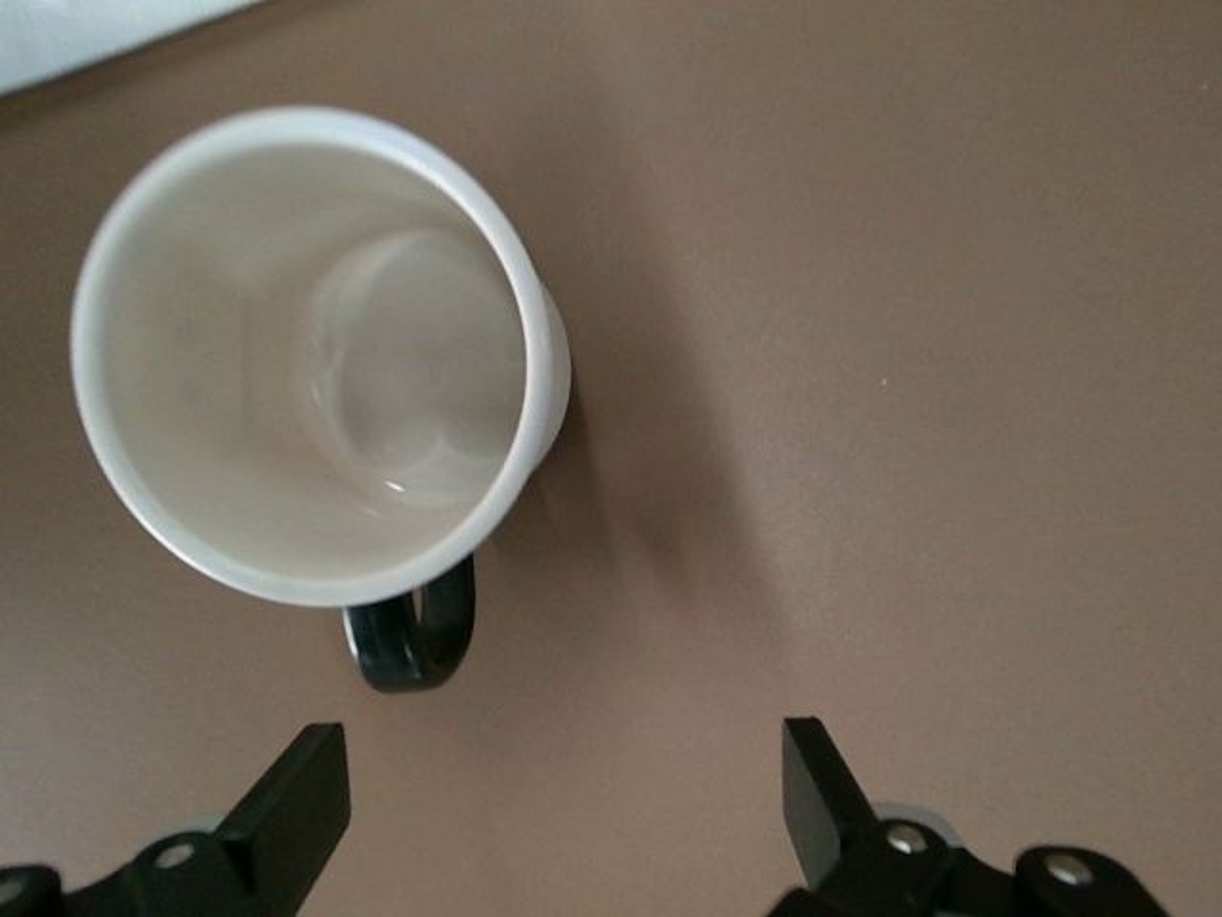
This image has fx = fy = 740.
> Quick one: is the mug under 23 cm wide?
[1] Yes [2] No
[1]
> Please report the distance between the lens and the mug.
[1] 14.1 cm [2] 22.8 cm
[2]
